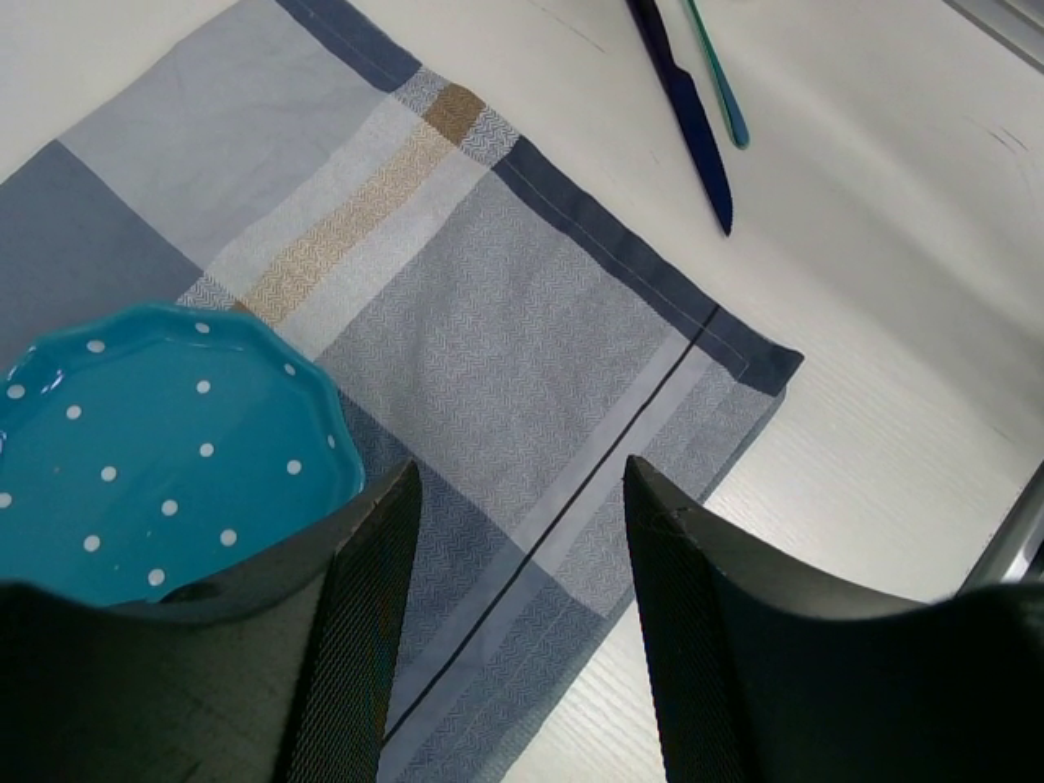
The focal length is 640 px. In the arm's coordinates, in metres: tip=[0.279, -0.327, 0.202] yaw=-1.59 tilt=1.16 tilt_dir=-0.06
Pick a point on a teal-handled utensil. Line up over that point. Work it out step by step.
Teal-handled utensil: at (734, 118)
Where the gripper would land: (496, 529)
Gap right in the picture ≈ 0.151 m
Gap up in the picture ≈ 0.255 m
Picture right, in the arm's axes = (cos(yaw), sin(yaw)) = (cos(-1.59), sin(-1.59)) = (-0.019, -1.000)
Picture up, in the arm's axes = (-sin(yaw), cos(yaw)) = (1.000, -0.019)
Move = gap right × picture right + gap up × picture up = 0.151 × (-0.019, -1.000) + 0.255 × (1.000, -0.019) = (0.252, -0.156) m
Target = tip + move = (0.279, -0.327) + (0.252, -0.156) = (0.531, -0.483) m
Length of the move = √(0.252² + (-0.156)²) = 0.296 m
Already lined up (within 0.02 m)? 0.296 ≥ 0.02, so no
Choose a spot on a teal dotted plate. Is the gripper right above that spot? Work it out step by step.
Teal dotted plate: at (175, 441)
Where the gripper would land: (496, 529)
Gap right in the picture ≈ -0.162 m
Gap up in the picture ≈ 0.043 m
Picture right, in the arm's axes = (cos(yaw), sin(yaw)) = (cos(-1.59), sin(-1.59)) = (-0.019, -1.000)
Picture up, in the arm's axes = (-sin(yaw), cos(yaw)) = (1.000, -0.019)
Move = gap right × picture right + gap up × picture up = -0.162 × (-0.019, -1.000) + 0.043 × (1.000, -0.019) = (0.046, 0.161) m
Target = tip + move = (0.279, -0.327) + (0.046, 0.161) = (0.325, -0.166) m
Length of the move = √(0.046² + 0.161²) = 0.167 m
Lined up (within 0.02 m)? 0.167 ≥ 0.02, so no
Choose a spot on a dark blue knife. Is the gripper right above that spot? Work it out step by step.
Dark blue knife: at (676, 80)
Where the gripper would land: (496, 529)
Gap right in the picture ≈ 0.114 m
Gap up in the picture ≈ 0.280 m
Picture right, in the arm's axes = (cos(yaw), sin(yaw)) = (cos(-1.59), sin(-1.59)) = (-0.019, -1.000)
Picture up, in the arm's axes = (-sin(yaw), cos(yaw)) = (1.000, -0.019)
Move = gap right × picture right + gap up × picture up = 0.114 × (-0.019, -1.000) + 0.280 × (1.000, -0.019) = (0.278, -0.119) m
Target = tip + move = (0.279, -0.327) + (0.278, -0.119) = (0.557, -0.446) m
Length of the move = √(0.278² + (-0.119)²) = 0.302 m
Lined up (within 0.02 m)? 0.302 ≥ 0.02, so no
